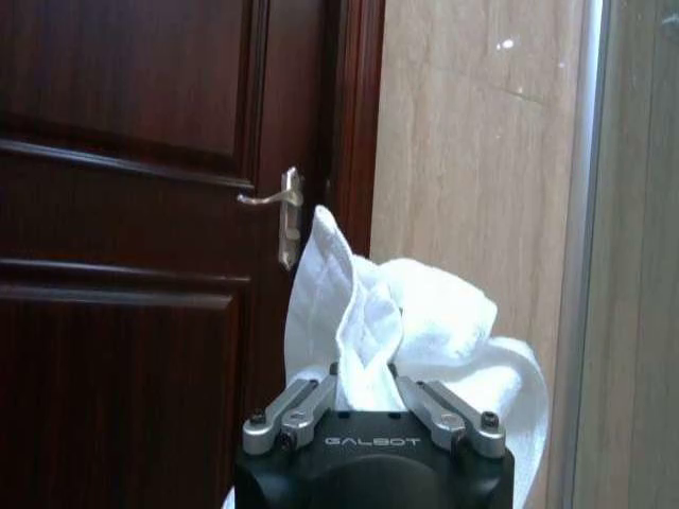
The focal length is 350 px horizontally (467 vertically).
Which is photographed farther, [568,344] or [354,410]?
[568,344]

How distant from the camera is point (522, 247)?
75.1 cm

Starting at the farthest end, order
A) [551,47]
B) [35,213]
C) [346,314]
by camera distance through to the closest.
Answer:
[551,47], [35,213], [346,314]

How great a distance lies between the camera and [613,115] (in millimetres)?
786

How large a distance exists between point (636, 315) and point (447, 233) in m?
0.590

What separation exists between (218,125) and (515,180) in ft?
2.001

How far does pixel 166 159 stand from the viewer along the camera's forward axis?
601 millimetres

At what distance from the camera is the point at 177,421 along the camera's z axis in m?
0.623

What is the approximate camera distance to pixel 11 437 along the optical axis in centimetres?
54.1

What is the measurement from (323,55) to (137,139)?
355mm

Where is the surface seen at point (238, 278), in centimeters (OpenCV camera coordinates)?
(-19.8, 3.2, 64.8)

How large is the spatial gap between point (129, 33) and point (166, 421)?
50.6 cm

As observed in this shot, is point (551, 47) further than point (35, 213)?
Yes

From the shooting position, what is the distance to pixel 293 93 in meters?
0.670

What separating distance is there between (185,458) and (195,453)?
0.062ft

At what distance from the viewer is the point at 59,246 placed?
0.553m

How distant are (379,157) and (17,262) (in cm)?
59.7

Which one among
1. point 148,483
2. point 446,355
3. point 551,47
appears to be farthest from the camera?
point 551,47

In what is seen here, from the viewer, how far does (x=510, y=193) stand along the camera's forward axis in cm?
73.8

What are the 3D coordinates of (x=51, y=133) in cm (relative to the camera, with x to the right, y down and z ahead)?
(-46.3, -14.4, 54.4)

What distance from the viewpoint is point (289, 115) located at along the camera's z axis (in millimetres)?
669

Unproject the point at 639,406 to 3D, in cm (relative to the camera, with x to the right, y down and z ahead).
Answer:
(76.5, 29.5, 88.8)
